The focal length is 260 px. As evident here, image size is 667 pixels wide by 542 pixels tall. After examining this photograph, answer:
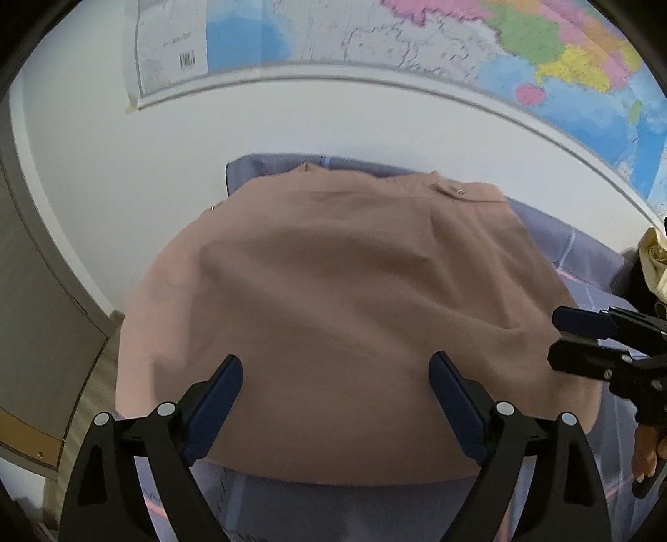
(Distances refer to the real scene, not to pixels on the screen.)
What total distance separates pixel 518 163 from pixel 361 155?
18.3 cm

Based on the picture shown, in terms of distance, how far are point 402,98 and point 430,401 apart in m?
0.259

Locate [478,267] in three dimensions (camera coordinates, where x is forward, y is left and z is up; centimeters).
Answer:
(15.1, -9.7, 1.0)

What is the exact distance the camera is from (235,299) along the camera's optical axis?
0.144 meters

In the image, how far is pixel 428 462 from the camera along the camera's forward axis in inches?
3.40

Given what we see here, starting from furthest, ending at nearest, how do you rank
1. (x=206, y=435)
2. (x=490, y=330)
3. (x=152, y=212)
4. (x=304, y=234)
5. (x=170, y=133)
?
(x=152, y=212)
(x=170, y=133)
(x=304, y=234)
(x=490, y=330)
(x=206, y=435)

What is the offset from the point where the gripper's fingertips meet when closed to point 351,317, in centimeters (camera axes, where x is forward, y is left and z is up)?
(0.4, -1.0, 1.6)

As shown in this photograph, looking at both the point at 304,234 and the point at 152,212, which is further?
the point at 152,212

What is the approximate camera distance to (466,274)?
0.491 feet

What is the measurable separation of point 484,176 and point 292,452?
30.6 centimetres

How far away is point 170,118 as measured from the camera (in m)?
0.247

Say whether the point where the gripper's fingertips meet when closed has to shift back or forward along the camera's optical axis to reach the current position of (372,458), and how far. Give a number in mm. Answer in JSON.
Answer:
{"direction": "back", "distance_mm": 40}

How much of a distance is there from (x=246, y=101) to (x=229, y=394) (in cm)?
29.4

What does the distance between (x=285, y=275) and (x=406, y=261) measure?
0.243 feet

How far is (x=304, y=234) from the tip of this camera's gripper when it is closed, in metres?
0.078

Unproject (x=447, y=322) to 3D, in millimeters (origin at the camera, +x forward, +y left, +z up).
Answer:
(126, -61, -22)

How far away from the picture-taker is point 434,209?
18.5cm

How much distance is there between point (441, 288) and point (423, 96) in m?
0.196

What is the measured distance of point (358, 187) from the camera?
217mm

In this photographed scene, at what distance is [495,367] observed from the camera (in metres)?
0.108

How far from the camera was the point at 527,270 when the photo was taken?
0.152m

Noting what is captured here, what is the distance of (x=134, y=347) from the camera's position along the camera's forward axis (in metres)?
0.128

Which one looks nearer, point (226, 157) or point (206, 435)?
point (206, 435)

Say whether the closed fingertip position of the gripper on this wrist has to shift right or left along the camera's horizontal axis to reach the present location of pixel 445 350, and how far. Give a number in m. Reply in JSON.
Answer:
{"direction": "right", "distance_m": 0.058}

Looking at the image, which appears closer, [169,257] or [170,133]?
[169,257]

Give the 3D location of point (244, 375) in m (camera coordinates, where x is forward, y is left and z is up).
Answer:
(0.116, 0.043, -0.046)

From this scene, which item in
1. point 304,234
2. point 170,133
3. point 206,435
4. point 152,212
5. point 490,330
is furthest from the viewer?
point 152,212
